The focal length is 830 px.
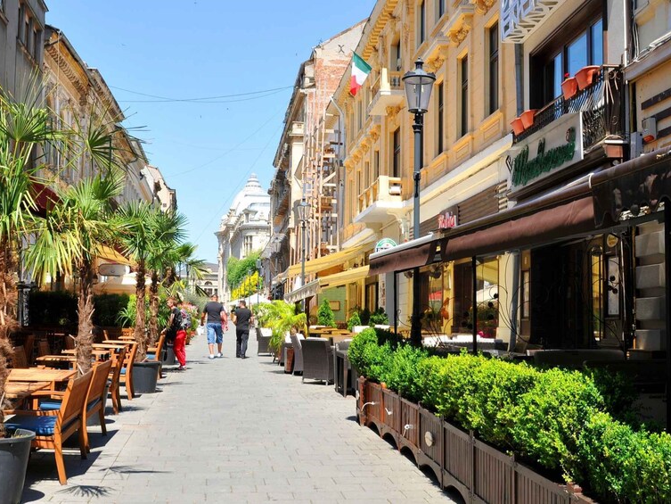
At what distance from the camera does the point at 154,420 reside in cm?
1177

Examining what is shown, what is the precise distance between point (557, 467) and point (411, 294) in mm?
19210

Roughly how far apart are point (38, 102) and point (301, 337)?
1297 cm

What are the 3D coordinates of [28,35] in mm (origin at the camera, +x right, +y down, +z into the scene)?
(-9596, -6781, 25728)

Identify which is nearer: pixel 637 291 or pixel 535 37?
pixel 637 291

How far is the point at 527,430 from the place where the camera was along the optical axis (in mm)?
5303

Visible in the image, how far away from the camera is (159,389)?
16.5 meters

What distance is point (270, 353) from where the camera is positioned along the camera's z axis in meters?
29.9

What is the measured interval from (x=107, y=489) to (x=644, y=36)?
9367 mm

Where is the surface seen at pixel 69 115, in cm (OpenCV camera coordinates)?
(-1122, -574, 3466)

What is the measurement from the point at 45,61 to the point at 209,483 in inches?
979

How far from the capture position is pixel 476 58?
19.1 meters

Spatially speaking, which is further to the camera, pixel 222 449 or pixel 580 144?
pixel 580 144

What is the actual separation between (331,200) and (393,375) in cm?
3740

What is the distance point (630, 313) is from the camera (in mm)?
12179

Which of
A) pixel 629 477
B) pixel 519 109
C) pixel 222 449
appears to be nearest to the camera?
pixel 629 477

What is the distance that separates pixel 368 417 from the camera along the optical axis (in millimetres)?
11218

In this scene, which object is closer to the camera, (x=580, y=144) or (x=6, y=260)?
(x=6, y=260)

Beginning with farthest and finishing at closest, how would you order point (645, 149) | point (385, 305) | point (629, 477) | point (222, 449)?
point (385, 305), point (645, 149), point (222, 449), point (629, 477)

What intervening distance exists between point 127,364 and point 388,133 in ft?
54.3

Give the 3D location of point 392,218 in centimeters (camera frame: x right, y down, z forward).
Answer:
(188, -112, 2757)

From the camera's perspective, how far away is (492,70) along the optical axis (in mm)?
18664

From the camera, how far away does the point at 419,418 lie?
8300mm
